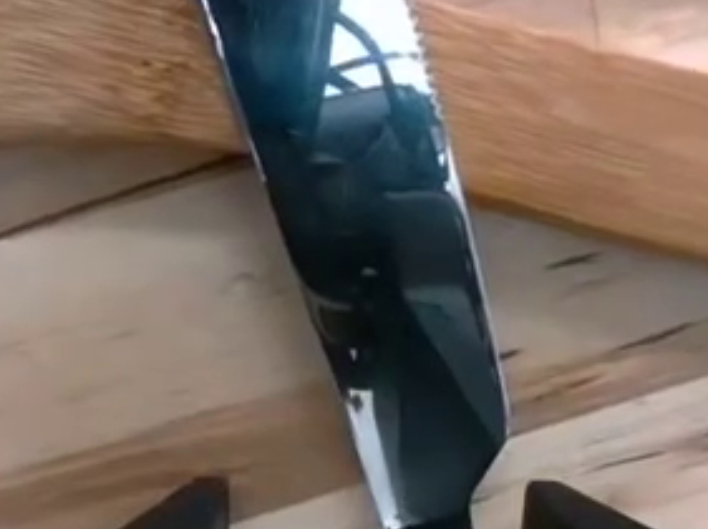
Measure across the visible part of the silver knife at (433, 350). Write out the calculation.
Real size ≈ 1.9 cm
Opposite edges: (334, 379), (493, 333)
Size in the image = √((493 − 334)² + (379 − 333)²) = 166 px
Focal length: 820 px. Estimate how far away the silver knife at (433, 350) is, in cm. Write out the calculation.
Depth = focal length × real size ÷ size in the image = 820 × 1.9 ÷ 166 = 9.4 cm
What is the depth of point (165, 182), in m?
0.093
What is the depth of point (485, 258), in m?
0.103
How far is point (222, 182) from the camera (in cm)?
9.4
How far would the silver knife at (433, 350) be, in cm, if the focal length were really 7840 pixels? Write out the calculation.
Depth = focal length × real size ÷ size in the image = 7840 × 1.9 ÷ 166 = 89.7 cm
